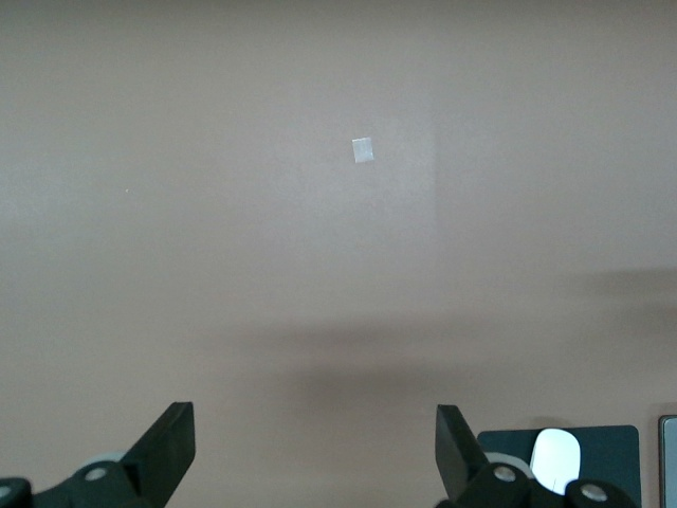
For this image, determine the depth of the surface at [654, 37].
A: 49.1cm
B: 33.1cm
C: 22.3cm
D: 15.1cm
A
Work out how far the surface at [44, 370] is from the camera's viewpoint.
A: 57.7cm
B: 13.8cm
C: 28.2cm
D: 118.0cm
A
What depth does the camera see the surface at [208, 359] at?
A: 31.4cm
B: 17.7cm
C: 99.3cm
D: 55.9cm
D
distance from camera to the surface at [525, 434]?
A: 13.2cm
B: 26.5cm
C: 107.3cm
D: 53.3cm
D
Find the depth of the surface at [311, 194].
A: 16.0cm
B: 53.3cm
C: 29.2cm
B
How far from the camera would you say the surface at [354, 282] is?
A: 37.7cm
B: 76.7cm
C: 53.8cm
C
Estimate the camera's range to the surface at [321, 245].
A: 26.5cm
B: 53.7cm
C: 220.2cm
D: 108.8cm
B
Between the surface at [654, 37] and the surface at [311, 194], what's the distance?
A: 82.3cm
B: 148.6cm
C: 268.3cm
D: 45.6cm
D
